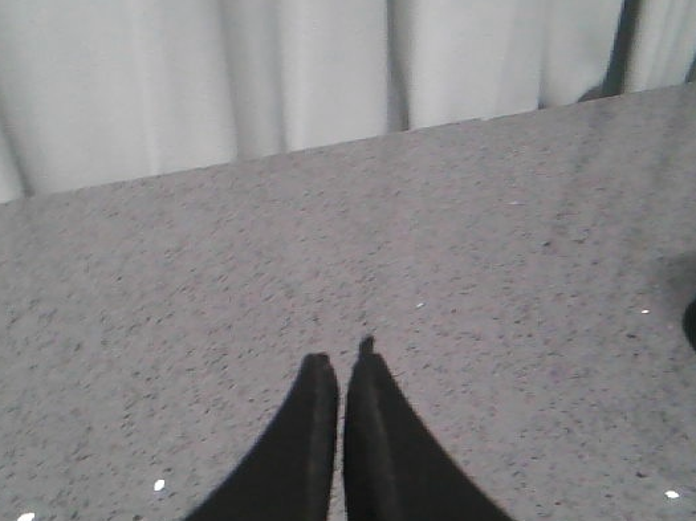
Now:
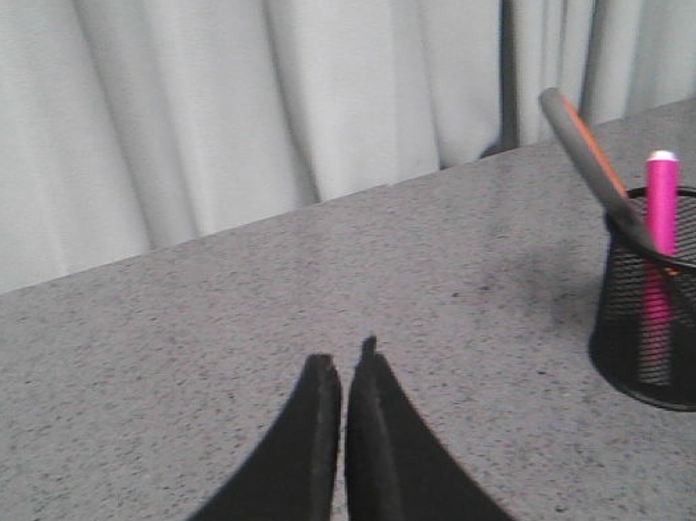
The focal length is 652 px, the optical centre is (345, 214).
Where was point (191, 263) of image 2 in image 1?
[278, 178]
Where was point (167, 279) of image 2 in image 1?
[254, 191]
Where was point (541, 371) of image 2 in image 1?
[631, 335]
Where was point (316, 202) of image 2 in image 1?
[405, 128]
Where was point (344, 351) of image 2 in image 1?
[428, 288]
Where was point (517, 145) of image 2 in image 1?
[622, 90]
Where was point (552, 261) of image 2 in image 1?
[652, 221]
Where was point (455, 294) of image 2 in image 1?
[547, 244]
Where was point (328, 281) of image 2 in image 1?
[414, 214]
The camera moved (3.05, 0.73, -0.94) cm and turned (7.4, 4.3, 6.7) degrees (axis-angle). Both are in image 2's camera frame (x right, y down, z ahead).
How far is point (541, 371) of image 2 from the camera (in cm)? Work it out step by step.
Match in image 1: (631, 335)
Lens distortion: small
Corrected for the turn = (631, 335) rotated by (-7.4, -4.3, -6.7) degrees = (599, 388)
Disparity in x = 599 - 541 = 58 px
Pixels from centre = 599 - 345 = 254 px
Depth = (focal length * move right - pixels from centre * move ahead) / disparity = (652 * 3.05 - 254 * (-0.94)) / 58 = (1988.6 - (-238.76)) / 58 = 2227.36 / 58 = 38.4 cm
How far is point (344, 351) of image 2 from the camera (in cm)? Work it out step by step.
Match in image 1: (428, 288)
Lens distortion: small
Corrected for the turn = (428, 288) rotated by (-7.4, -4.3, -6.7) degrees = (393, 366)
Disparity in x = 393 - 344 = 49 px
Pixels from centre = 393 - 345 = 48 px
Depth = (focal length * move right - pixels from centre * move ahead) / disparity = (652 * 3.05 - 48 * (-0.94)) / 49 = (1988.6 - (-45.12)) / 49 = 2033.72 / 49 = 41.5 cm
